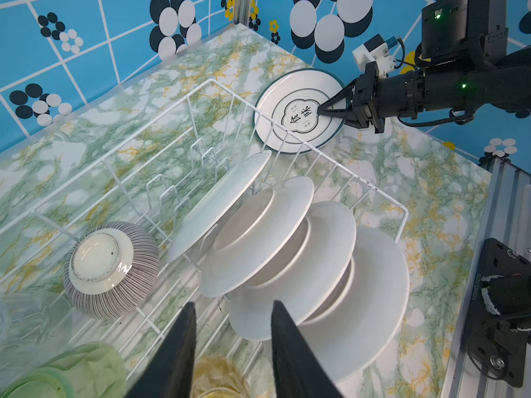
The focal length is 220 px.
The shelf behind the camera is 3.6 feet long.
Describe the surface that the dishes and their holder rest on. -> They rest on a countertop with a green, white and yellowish marbled pattern.
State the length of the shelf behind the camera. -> 3.6 feet
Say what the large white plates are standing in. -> The large white plates are standing in a white wire dish rack.
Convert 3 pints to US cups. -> 6 US cups
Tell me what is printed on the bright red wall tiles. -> The wall tiles are blue, not red, and they have black and white flower-like dot patterns.
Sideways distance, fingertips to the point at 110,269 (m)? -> left: 0.132
